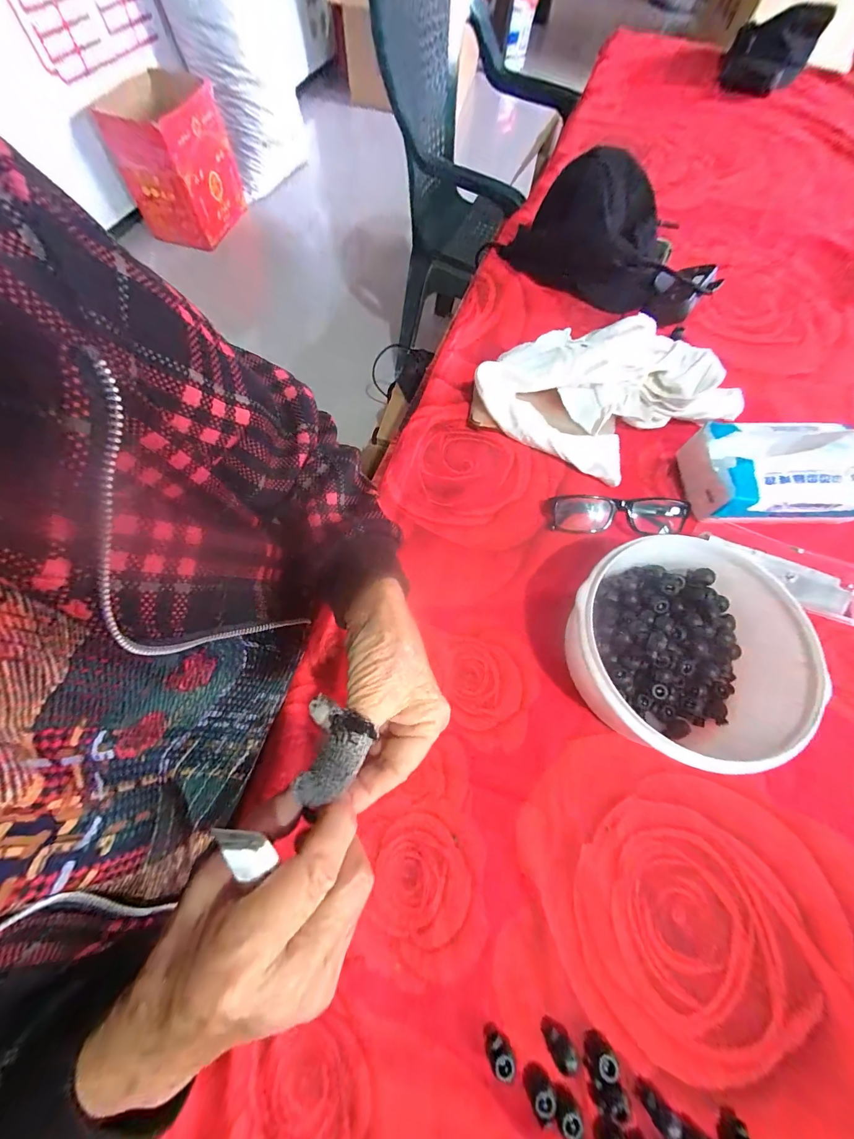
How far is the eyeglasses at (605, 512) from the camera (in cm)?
37.6
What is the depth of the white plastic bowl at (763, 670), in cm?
29.7
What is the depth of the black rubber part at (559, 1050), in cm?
22.9
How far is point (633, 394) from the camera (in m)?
0.381
